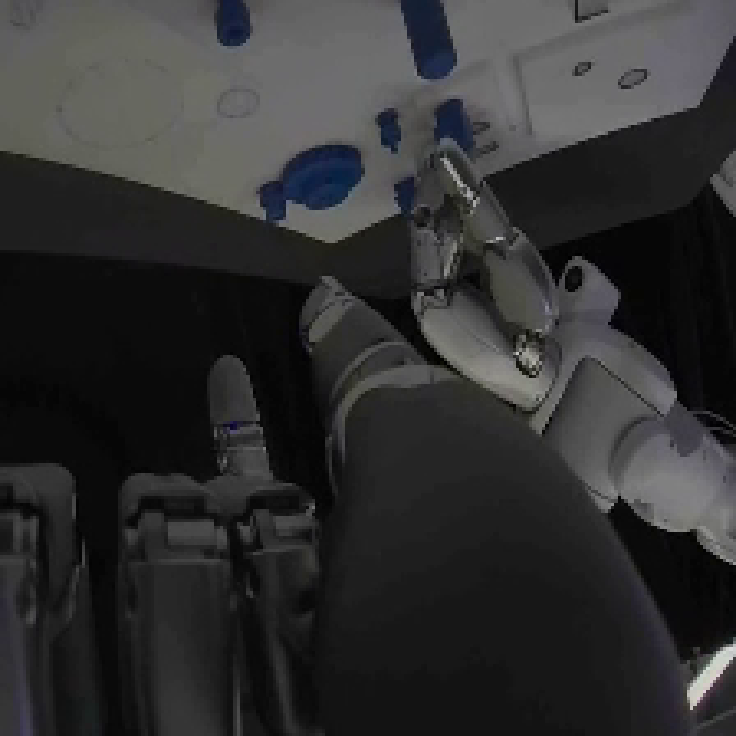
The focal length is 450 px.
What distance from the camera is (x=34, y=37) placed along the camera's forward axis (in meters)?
0.129

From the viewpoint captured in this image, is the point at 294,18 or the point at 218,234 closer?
the point at 294,18

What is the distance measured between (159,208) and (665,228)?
1.400 meters

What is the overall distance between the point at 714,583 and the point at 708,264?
0.804 metres

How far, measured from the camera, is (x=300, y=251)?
1.606 ft

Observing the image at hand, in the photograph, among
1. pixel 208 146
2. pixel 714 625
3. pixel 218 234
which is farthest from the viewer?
pixel 714 625

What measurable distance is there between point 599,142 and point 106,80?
0.407m

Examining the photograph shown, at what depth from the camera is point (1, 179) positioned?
0.193 metres

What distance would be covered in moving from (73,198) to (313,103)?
0.532 feet

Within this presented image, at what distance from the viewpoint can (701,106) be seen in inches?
12.60

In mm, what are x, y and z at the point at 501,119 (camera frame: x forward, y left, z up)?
(298, -97, 146)

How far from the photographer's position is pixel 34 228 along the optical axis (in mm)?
251

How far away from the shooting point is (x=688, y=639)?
3.464 ft

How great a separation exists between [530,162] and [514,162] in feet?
0.092

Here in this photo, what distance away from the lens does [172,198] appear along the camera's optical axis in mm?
294

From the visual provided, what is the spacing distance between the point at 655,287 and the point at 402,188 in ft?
3.783

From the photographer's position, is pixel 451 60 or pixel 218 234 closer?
pixel 451 60

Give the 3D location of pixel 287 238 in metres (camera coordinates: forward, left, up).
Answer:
(0.438, 0.081, 0.107)

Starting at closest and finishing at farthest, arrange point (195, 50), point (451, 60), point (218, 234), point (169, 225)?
point (451, 60), point (195, 50), point (169, 225), point (218, 234)

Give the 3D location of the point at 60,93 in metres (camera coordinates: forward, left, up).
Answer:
(0.162, 0.140, 0.107)

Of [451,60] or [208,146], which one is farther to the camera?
[208,146]

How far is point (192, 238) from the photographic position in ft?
1.210

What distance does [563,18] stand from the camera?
20.7 centimetres
